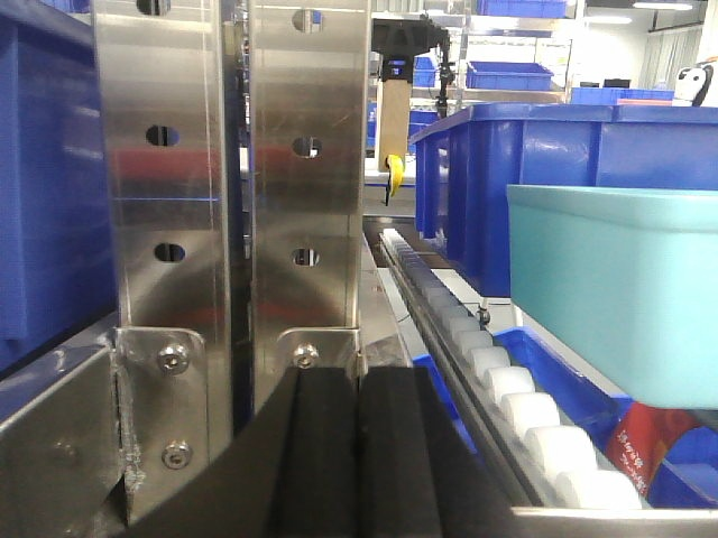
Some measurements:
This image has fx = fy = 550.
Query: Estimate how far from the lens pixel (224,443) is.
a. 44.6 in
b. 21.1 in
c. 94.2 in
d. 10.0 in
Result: d
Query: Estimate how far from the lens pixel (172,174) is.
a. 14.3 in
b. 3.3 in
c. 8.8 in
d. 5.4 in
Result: c
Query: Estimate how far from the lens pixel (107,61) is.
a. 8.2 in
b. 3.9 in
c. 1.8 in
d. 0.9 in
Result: a
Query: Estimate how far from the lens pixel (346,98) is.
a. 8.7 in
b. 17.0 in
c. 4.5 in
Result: a
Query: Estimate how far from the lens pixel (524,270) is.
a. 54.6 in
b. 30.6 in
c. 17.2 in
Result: c
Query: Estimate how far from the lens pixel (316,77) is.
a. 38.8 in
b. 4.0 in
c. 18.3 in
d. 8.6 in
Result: d
